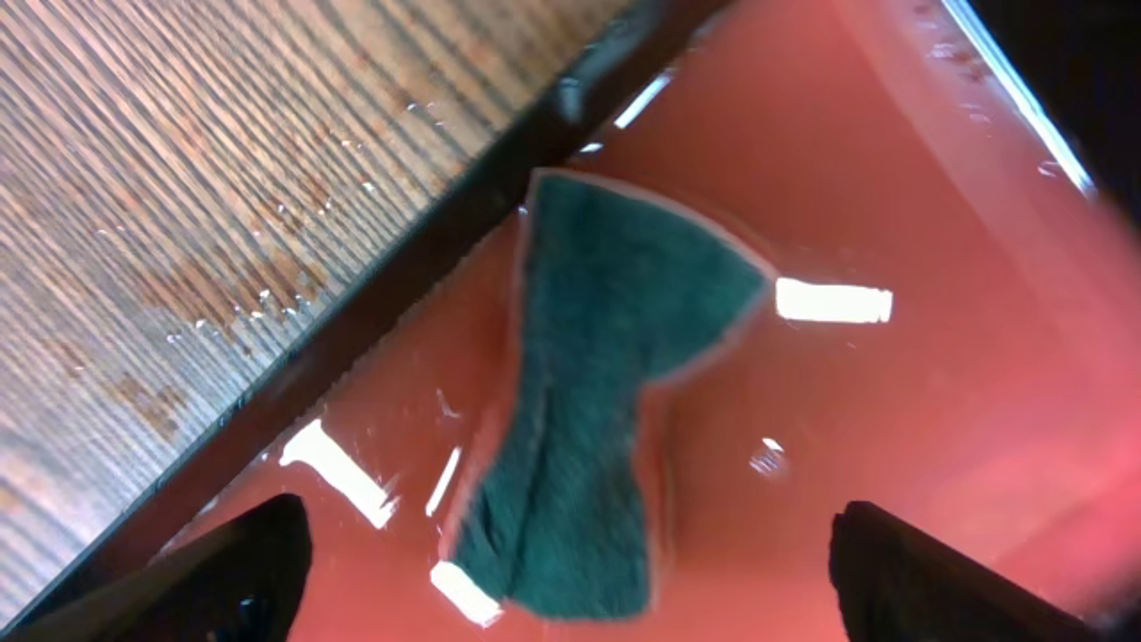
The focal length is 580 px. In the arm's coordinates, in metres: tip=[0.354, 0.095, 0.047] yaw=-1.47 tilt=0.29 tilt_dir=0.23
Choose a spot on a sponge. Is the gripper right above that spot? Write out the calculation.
Sponge: pixel (639, 288)
Going straight down, the gripper lands at: (572, 467)
Gap right in the picture ≈ 0.012 m
Gap up in the picture ≈ 0.037 m
Picture right, in the arm's axes = (cos(yaw), sin(yaw)) = (cos(-1.47), sin(-1.47)) = (0.101, -0.995)
Picture up, in the arm's axes = (-sin(yaw), cos(yaw)) = (0.995, 0.101)
Move = gap right × picture right + gap up × picture up = 0.012 × (0.101, -0.995) + 0.037 × (0.995, 0.101) = (0.038, -0.008) m
New position = tip + move = (0.354, 0.095) + (0.038, -0.008) = (0.392, 0.087) m
Length of the move = √(0.038² + (-0.008)²) = 0.039 m
Lined up (within 0.02 m)? 0.039 ≥ 0.02, so no
